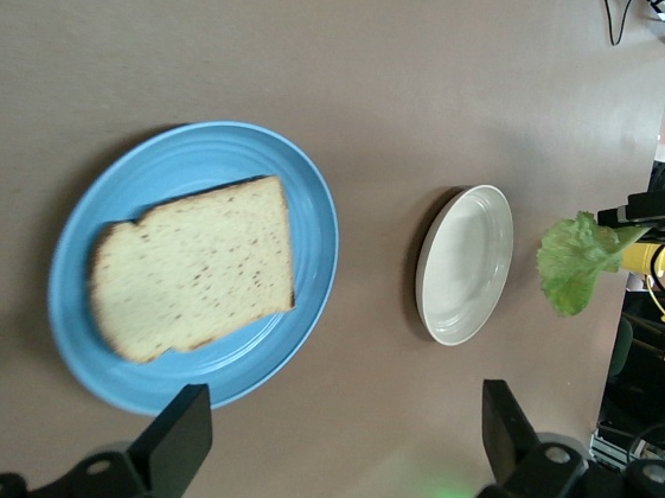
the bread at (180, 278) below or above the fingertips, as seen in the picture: above
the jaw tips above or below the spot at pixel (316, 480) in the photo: above
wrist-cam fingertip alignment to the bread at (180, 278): left 117 mm / up 12 mm
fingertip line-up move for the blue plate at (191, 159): left 110 mm / up 88 mm
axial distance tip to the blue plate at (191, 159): 138 mm
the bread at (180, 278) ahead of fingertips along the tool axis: 132 mm
